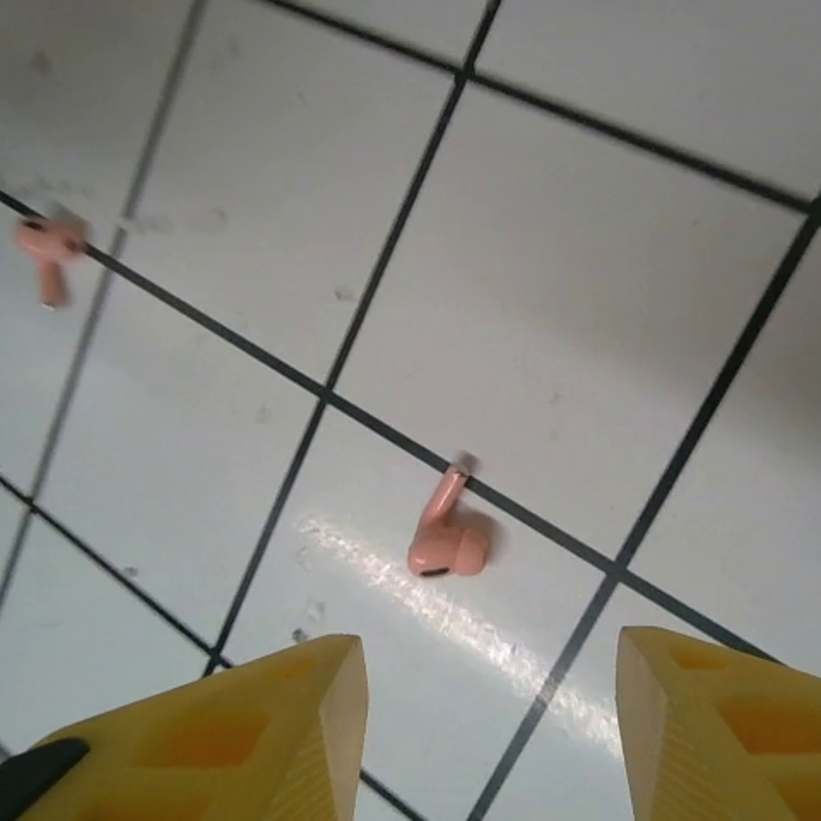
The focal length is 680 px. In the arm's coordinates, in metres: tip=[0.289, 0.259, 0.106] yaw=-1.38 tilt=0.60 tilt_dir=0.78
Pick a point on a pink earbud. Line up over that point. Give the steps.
Pink earbud: at (442, 548)
Where the gripper would land: (609, 553)
Gap right in the image: about -0.044 m
Gap up in the image: about 0.001 m
Image right, in the arm's axes = (cos(yaw), sin(yaw)) = (cos(-1.38), sin(-1.38)) = (0.190, -0.982)
Image up, in the arm's axes = (-sin(yaw), cos(yaw)) = (0.982, 0.190)
Move = gap right * image right + gap up * image up = -0.044 * (0.190, -0.982) + 0.001 * (0.982, 0.190) = (-0.007, 0.043) m
New position = tip + move = (0.289, 0.259) + (-0.007, 0.043) = (0.282, 0.302) m
Distance to move = sqrt((-0.007)^2 + 0.043^2) = 0.044 m
Lined up before the move (within 0.02 m)? 0.044 >= 0.02, so no
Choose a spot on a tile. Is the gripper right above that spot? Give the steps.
Tile: at (573, 283)
Where the gripper would land: (609, 553)
Gap right in the image: about -0.007 m
Gap up in the image: about 0.071 m
Image right, in the arm's axes = (cos(yaw), sin(yaw)) = (cos(-1.38), sin(-1.38)) = (0.190, -0.982)
Image up, in the arm's axes = (-sin(yaw), cos(yaw)) = (0.982, 0.190)
Move = gap right * image right + gap up * image up = -0.007 * (0.190, -0.982) + 0.071 * (0.982, 0.190) = (0.068, 0.020) m
New position = tip + move = (0.289, 0.259) + (0.068, 0.020) = (0.357, 0.279) m
Distance to move = sqrt(0.068^2 + 0.020^2) = 0.071 m
Lined up (within 0.02 m)? 0.071 >= 0.02, so no
